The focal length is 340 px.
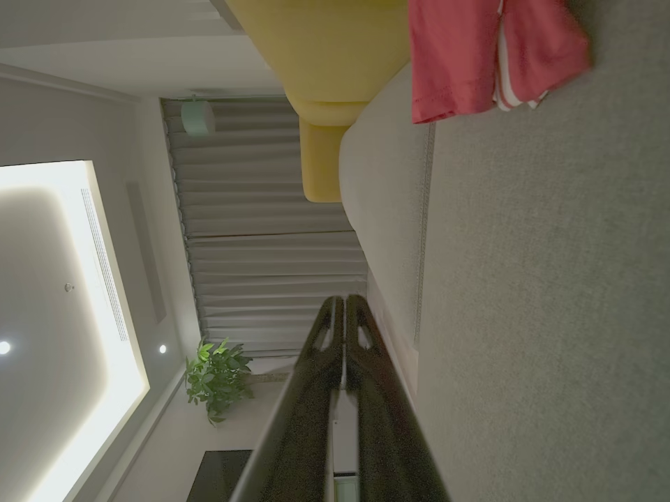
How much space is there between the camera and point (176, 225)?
3461 millimetres

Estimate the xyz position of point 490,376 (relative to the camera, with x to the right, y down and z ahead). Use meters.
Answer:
(0.107, 0.086, 0.228)

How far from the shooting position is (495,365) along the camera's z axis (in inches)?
8.70

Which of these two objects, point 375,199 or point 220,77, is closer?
point 375,199

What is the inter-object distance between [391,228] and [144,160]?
329.3cm

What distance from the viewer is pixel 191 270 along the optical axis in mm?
3693

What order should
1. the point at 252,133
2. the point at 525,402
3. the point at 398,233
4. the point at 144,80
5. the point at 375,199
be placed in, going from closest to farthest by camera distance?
1. the point at 525,402
2. the point at 398,233
3. the point at 375,199
4. the point at 144,80
5. the point at 252,133

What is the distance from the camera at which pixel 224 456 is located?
2.651m

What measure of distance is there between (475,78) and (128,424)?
3362 millimetres

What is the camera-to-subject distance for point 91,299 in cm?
245.0

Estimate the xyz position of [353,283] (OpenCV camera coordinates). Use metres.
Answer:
(0.210, 0.372, 3.894)

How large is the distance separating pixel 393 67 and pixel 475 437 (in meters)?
0.793

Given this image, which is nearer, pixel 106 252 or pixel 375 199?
pixel 375 199

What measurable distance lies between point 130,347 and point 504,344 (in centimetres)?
315.3

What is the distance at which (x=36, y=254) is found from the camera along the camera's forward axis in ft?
6.686

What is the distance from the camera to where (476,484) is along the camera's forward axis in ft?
0.799

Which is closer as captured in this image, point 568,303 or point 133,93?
point 568,303

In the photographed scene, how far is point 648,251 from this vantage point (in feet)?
0.399

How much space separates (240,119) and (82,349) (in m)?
2.356

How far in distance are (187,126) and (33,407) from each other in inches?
90.23

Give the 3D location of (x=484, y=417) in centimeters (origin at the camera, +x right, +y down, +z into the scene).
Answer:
(10.7, 11.9, 23.5)

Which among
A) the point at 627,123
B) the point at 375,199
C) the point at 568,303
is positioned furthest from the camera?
the point at 375,199

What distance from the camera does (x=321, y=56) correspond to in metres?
0.744
